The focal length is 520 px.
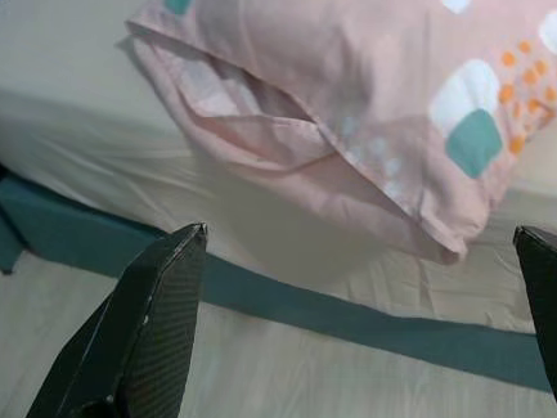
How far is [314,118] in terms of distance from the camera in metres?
0.449

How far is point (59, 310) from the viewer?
870 mm

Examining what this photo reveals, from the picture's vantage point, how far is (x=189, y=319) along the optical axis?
102mm

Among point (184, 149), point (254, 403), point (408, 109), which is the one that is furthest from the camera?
point (254, 403)

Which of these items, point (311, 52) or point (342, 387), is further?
point (342, 387)

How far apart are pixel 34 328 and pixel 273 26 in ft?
2.146

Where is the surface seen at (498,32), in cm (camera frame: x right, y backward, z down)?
(18.8, -41.1, -15.0)

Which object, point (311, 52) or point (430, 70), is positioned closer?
point (430, 70)

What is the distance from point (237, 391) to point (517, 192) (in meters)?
0.542

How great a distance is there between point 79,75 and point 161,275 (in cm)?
55.5

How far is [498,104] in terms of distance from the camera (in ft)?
1.303

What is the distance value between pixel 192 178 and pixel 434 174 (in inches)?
10.86

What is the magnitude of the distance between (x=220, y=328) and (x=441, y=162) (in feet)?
1.855

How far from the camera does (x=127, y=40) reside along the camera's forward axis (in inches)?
23.95

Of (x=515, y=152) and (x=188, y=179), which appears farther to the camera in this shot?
(x=188, y=179)

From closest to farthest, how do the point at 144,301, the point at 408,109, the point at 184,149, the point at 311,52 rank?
the point at 144,301, the point at 408,109, the point at 311,52, the point at 184,149

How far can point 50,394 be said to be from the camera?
0.073 meters

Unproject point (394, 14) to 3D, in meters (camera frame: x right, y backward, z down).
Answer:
(0.099, -0.419, -0.166)

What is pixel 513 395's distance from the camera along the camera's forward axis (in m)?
0.836

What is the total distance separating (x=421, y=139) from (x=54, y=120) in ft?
1.322

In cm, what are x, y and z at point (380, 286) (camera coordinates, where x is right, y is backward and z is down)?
(12.7, -62.7, 9.5)

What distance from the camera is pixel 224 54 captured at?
0.517 m

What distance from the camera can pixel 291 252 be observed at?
622mm
